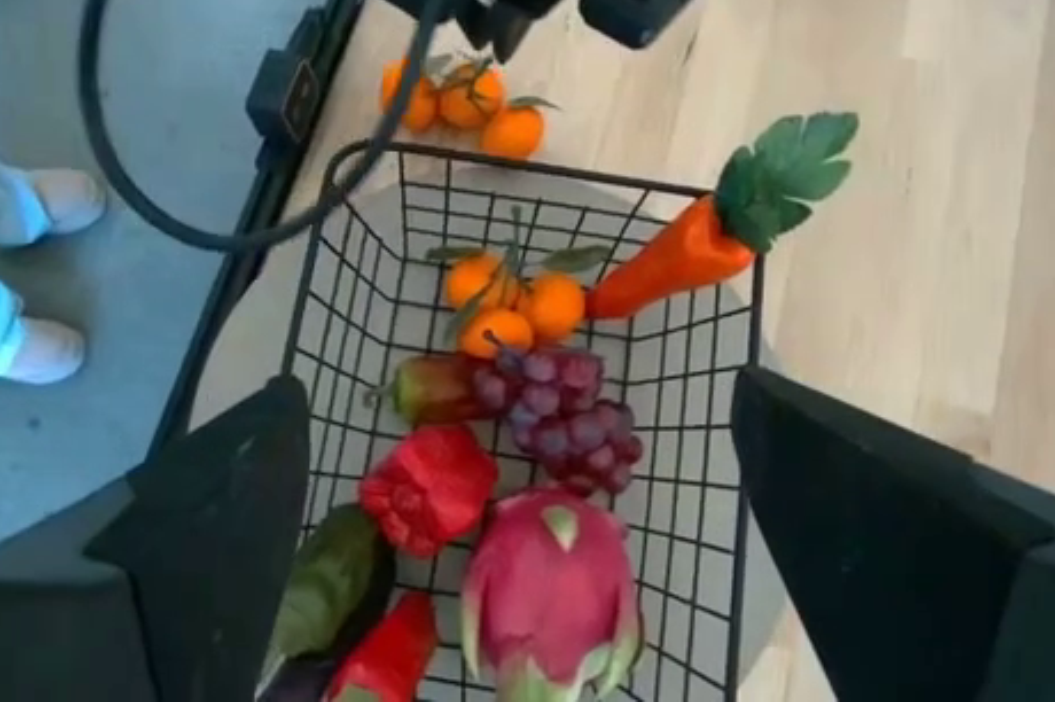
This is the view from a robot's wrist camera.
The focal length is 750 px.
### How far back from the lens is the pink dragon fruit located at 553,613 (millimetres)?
344 millimetres, roughly.

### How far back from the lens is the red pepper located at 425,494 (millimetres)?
384 millimetres, roughly.

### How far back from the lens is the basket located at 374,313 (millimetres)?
485 millimetres, roughly.

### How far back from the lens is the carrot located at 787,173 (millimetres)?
332 millimetres, roughly.

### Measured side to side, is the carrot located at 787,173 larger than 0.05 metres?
No.

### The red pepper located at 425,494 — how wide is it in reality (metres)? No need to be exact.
I'd say 0.07 metres.

